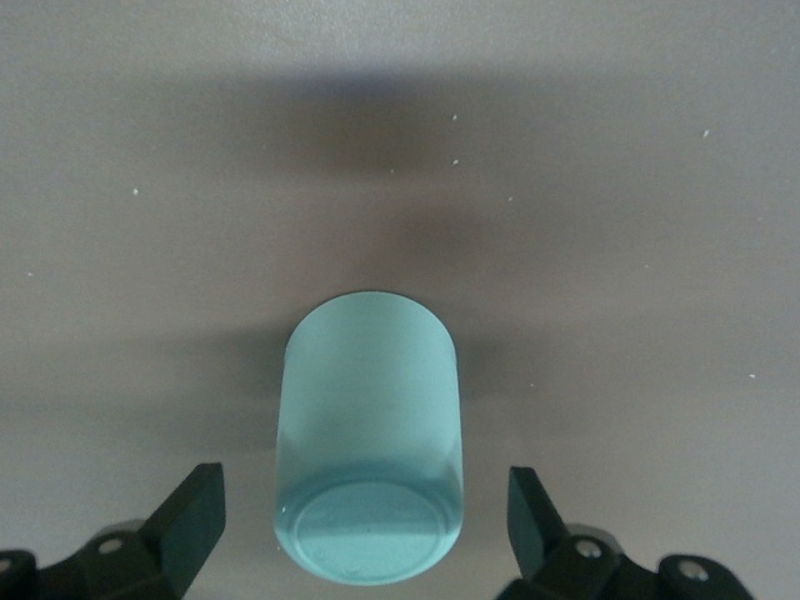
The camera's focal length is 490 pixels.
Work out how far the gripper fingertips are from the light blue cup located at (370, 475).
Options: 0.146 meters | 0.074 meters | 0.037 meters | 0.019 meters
0.037 meters
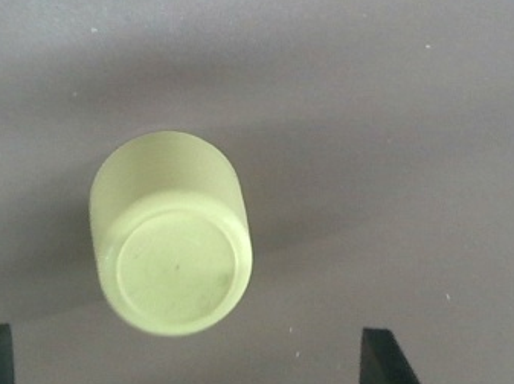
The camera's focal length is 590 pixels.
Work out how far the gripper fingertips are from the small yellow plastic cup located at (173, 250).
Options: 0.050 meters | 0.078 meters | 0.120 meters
0.050 meters
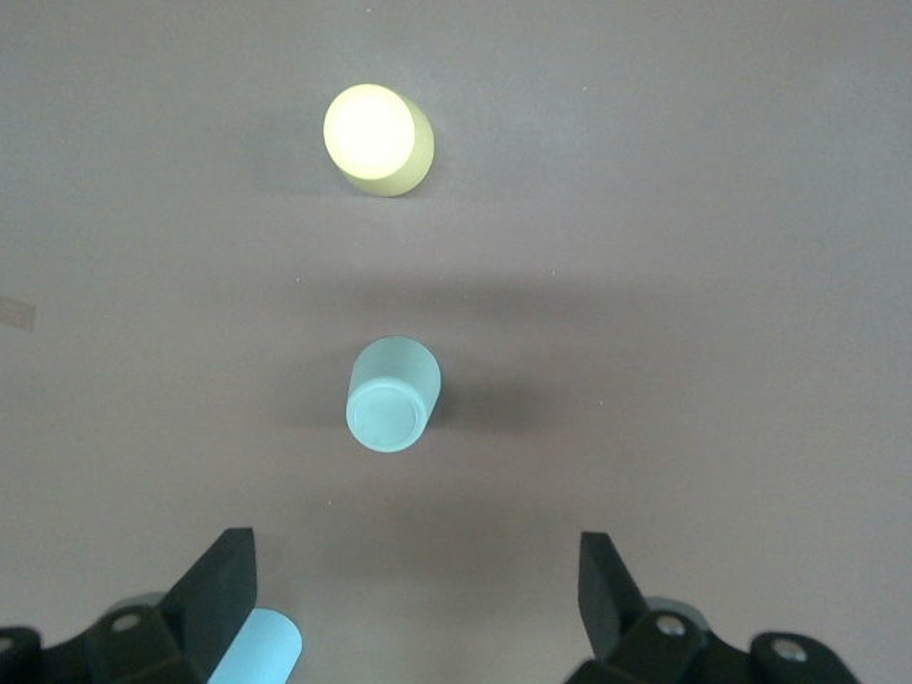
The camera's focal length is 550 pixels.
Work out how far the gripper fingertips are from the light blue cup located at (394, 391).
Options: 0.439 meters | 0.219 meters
0.219 meters
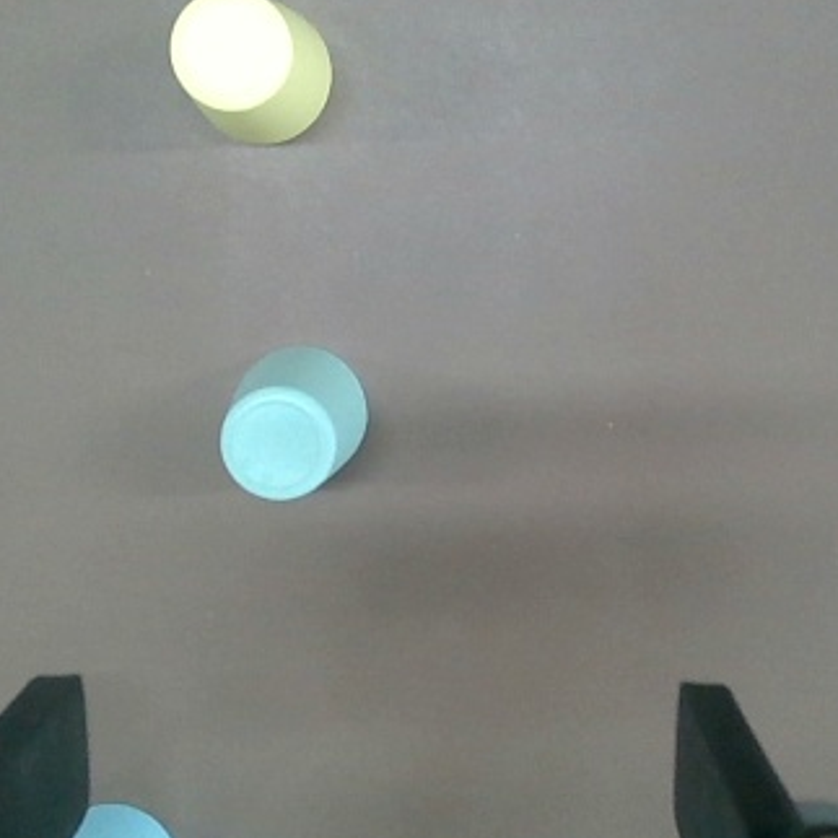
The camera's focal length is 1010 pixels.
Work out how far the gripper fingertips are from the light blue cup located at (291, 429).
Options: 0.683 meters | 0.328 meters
0.328 meters
